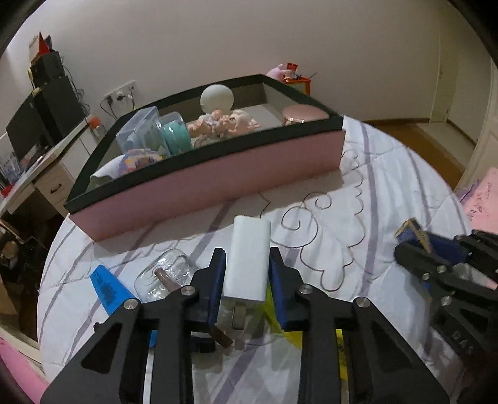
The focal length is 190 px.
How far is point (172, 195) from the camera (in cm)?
15.1
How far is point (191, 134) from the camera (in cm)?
19.9
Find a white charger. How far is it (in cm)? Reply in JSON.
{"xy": [246, 274], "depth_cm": 9.1}
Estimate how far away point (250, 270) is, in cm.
9.3
